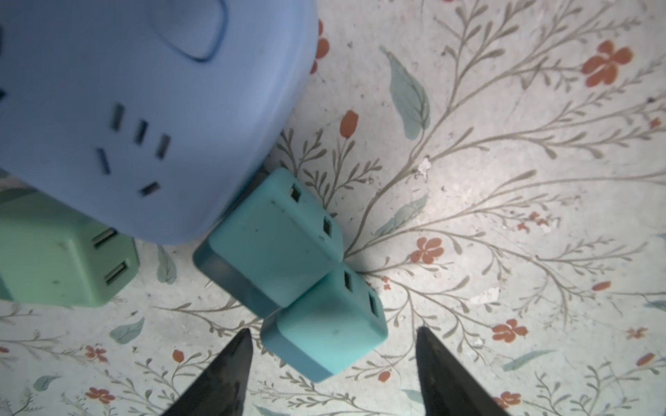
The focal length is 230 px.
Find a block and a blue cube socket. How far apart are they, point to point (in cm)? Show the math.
Block: at (68, 260), depth ≈ 8.9 cm
Blue cube socket: at (320, 334), depth ≈ 9.9 cm
Gap in the image plane ≈ 10.1 cm
Depth gap = 9.9 - 8.9 = 1.0 cm
Straight-line distance = √(gap in the image plane² + depth gap²) = √(10.1² + 1.0²) = 10.1 cm
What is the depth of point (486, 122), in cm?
8.9
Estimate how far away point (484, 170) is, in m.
0.097
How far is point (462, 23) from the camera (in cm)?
7.8
